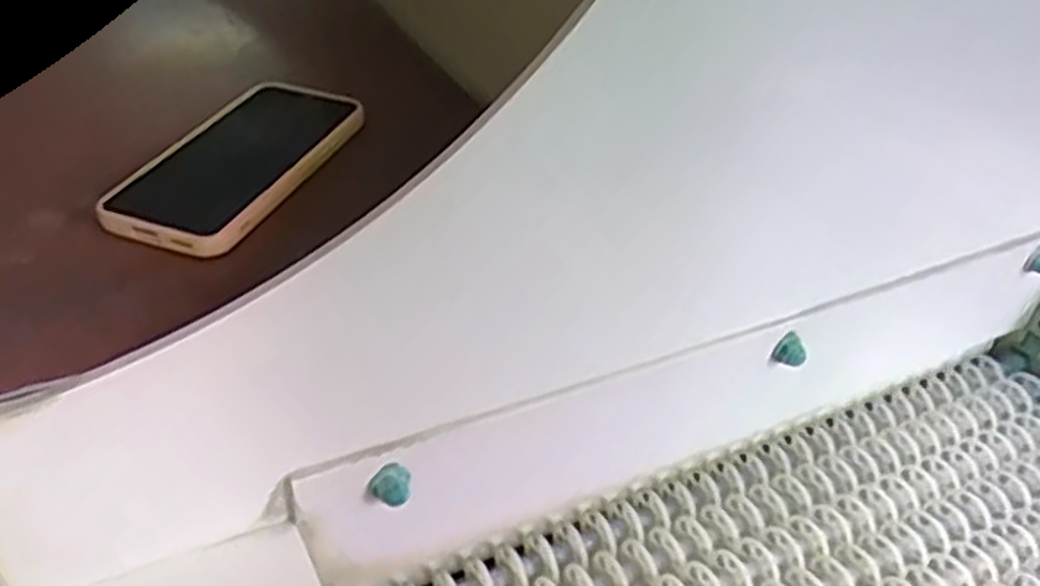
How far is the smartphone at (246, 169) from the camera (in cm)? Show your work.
Opposite edges: (142, 243), (342, 96)
Actual span across the view ≈ 14.2 cm
Apparent span = √((342 - 142)² + (243 - 96)²) = 248 px
Focal length ≈ 870 px
Distance = focal length · actual span / apparent span = 870 · 14.2 / 248 = 49.8 cm
